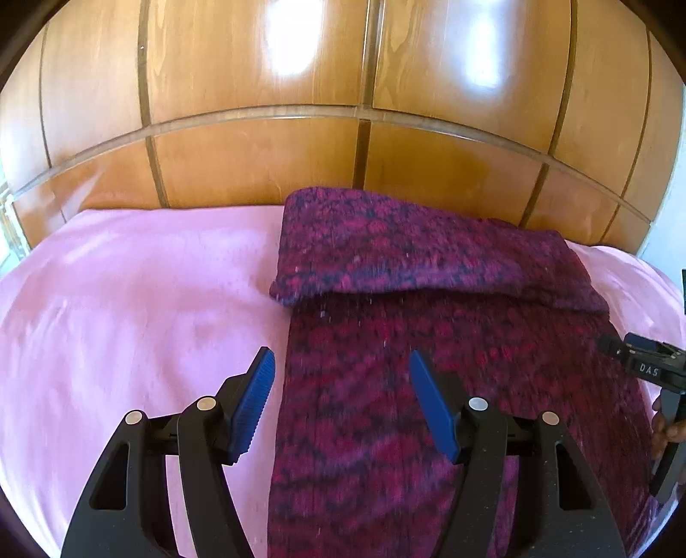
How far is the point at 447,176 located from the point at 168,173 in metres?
0.51

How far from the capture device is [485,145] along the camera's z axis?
373mm

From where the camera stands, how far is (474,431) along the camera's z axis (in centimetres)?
6.4

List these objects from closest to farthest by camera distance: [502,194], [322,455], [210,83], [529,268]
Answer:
1. [322,455]
2. [529,268]
3. [210,83]
4. [502,194]

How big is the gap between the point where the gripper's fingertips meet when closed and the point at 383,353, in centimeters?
6.3

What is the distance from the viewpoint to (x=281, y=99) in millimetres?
321

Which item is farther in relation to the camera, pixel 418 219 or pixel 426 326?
pixel 418 219

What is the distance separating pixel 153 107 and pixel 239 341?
16.99 inches

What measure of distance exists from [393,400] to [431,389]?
0.268 ft

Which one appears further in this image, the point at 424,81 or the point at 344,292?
the point at 424,81

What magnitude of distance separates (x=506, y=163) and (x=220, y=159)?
520 mm

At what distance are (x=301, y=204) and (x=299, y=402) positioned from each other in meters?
0.21

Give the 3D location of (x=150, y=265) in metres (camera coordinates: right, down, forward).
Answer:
(-0.242, -0.028, 0.269)

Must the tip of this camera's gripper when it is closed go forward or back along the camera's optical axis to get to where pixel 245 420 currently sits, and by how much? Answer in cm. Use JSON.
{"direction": "back", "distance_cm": 5.5}

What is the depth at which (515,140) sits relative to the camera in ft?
1.17

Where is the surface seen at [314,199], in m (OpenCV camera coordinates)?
(-0.031, -0.097, 0.283)

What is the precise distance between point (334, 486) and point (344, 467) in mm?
14

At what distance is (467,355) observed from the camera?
7.19 inches

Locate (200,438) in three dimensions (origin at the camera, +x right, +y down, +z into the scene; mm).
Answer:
(-40, 42, 57)

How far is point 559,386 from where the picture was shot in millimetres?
156

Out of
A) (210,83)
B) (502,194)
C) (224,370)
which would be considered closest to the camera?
(224,370)

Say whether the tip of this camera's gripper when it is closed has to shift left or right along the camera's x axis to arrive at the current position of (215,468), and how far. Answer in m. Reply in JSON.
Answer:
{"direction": "left", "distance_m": 0.032}

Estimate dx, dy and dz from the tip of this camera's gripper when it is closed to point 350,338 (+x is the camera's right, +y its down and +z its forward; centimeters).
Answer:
(0.6, 0.3, 6.4)

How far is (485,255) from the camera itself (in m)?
0.22

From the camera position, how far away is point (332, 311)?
8.38 inches

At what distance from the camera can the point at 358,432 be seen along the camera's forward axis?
0.14m
